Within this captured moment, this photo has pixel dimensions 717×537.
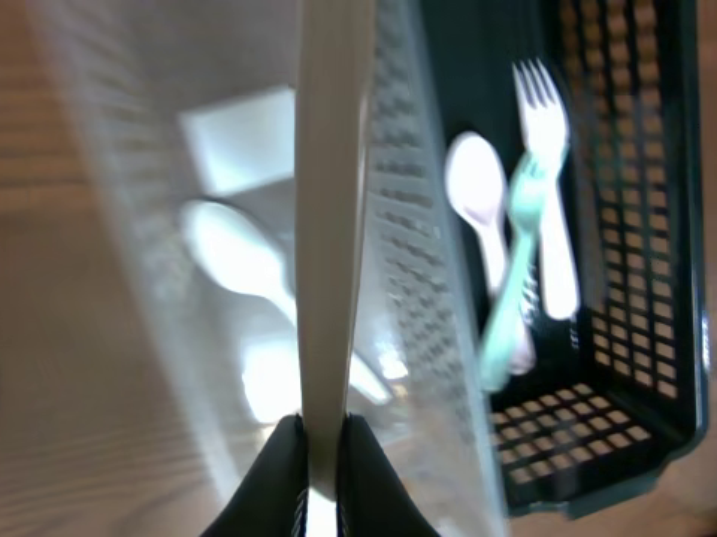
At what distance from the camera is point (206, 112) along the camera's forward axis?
251 mm

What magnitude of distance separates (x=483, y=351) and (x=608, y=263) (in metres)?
0.090

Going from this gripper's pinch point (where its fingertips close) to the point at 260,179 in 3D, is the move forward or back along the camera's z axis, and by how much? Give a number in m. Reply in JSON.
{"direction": "forward", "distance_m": 0.171}

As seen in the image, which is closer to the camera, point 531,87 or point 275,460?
point 275,460

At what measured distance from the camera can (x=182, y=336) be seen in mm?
277

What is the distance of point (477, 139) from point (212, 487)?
0.268m

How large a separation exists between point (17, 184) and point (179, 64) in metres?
0.105

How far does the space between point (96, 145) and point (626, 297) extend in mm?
308

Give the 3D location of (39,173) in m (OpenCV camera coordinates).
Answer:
(-0.166, -0.049, 0.237)

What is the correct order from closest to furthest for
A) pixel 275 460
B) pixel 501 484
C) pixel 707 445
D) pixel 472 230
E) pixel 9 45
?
pixel 275 460, pixel 9 45, pixel 501 484, pixel 472 230, pixel 707 445

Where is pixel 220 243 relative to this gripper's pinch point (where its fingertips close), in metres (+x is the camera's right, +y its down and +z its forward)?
(-0.068, -0.048, 0.170)

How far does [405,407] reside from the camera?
324 mm

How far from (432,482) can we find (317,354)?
0.962 ft

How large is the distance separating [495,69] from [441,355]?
164 mm

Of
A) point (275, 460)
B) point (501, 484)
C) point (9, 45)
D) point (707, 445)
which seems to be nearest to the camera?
point (275, 460)

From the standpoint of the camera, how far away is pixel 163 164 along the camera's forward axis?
25.2 cm

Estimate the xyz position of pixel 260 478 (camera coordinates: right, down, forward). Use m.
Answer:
(-0.013, 0.029, 0.065)

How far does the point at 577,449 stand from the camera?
11.15 inches

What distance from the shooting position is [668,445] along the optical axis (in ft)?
0.895

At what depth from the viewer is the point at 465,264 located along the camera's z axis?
0.301 m

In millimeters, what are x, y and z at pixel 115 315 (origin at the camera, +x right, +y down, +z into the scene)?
(-138, 27, 264)

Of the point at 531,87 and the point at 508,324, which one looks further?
the point at 508,324

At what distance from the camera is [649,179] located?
0.260 meters

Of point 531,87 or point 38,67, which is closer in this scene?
point 38,67

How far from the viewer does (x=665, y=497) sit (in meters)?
0.407

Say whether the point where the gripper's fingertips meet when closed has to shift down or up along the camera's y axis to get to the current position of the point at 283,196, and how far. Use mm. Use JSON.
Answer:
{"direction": "up", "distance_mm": 75}

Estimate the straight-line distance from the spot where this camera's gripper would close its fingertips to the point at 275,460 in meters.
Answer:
0.025
